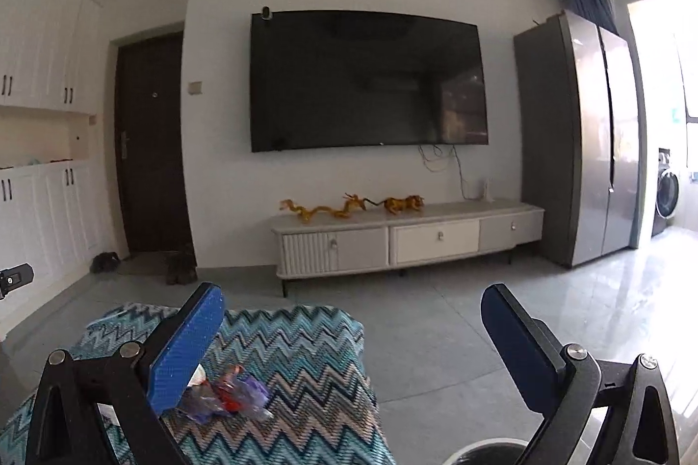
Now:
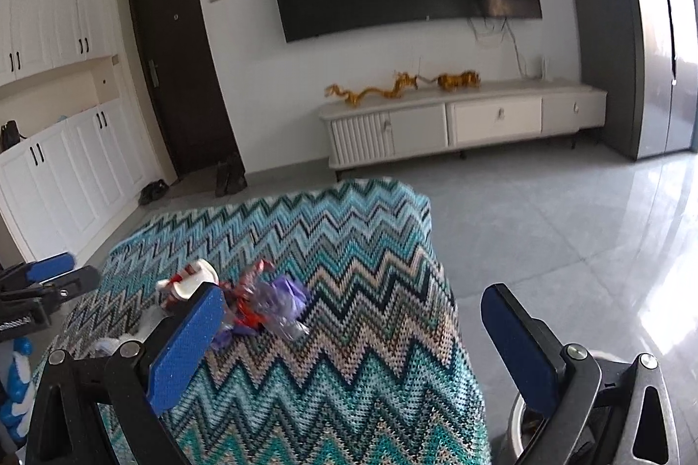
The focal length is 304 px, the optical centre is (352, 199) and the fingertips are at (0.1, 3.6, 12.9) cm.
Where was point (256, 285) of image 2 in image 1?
[234, 382]
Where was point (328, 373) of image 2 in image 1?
[286, 444]
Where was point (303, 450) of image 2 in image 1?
out of view
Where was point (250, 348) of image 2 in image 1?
[226, 425]
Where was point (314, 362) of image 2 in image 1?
[275, 437]
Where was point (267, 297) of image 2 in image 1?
[243, 391]
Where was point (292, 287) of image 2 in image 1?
[258, 385]
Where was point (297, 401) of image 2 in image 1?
[264, 461]
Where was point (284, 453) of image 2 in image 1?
out of view
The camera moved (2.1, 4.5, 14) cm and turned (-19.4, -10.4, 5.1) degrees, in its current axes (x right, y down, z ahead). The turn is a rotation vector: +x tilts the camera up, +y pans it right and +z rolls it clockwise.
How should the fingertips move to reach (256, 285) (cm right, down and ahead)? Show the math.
Match in image 1: (234, 382)
Lens distortion: too large to triangulate
Estimated depth ≈ 28.6 cm
Right of the camera ≈ -9.6 cm
Down from the camera ≈ 8.7 cm
Offset = (right, down, depth) - fingertips = (-9.6, 8.7, 28.6) - (0.1, 3.6, 12.9) = (-9.7, 5.1, 15.7) cm
Is that point where the fingertips would close? no
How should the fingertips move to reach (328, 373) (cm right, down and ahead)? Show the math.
Match in image 1: (286, 444)
Lens distortion: too large to triangulate
Estimated depth ≈ 23.6 cm
Right of the camera ≈ -2.1 cm
Down from the camera ≈ 15.4 cm
Offset = (right, down, depth) - fingertips = (-2.1, 15.4, 23.6) - (0.1, 3.6, 12.9) = (-2.2, 11.8, 10.7) cm
Is that point where the fingertips would close? no
